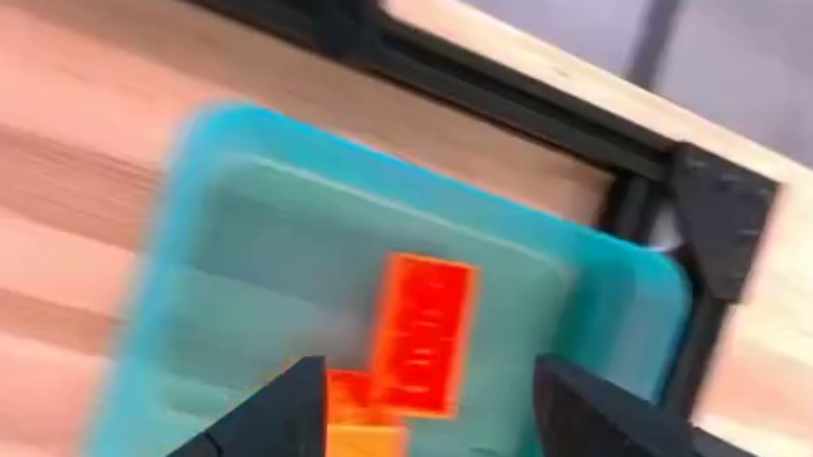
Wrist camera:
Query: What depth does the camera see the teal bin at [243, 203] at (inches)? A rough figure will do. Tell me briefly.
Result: I'd estimate 9 in.
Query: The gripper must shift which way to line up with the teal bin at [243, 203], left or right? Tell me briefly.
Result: Left, judging by the image.
